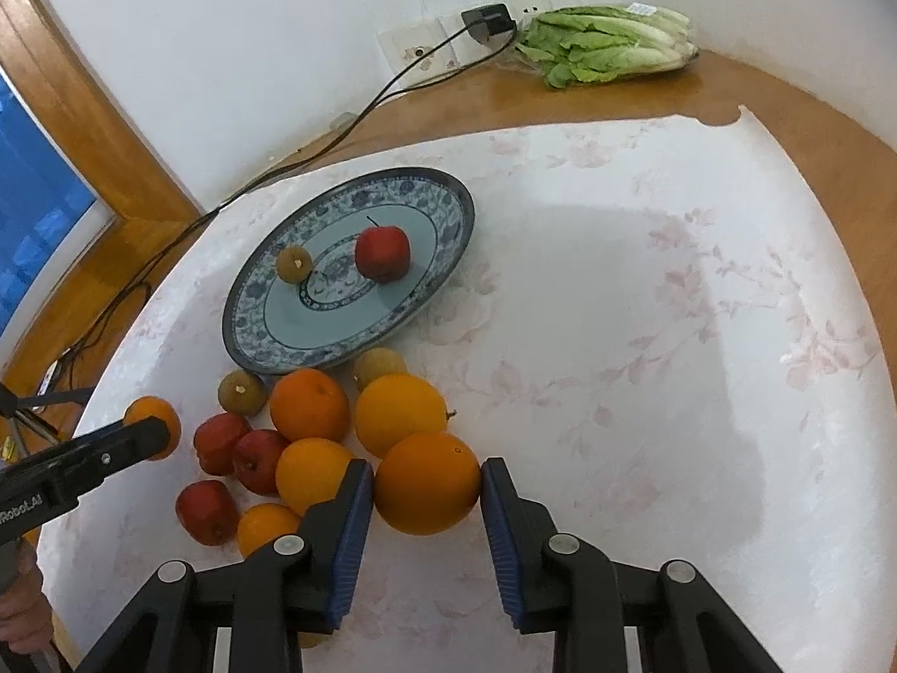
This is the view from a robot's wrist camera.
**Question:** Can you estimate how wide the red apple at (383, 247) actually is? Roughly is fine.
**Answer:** That'd be about 3 cm.

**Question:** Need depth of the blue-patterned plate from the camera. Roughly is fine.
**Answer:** Approximately 23 cm.

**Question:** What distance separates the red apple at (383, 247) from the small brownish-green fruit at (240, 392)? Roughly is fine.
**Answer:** Roughly 11 cm.

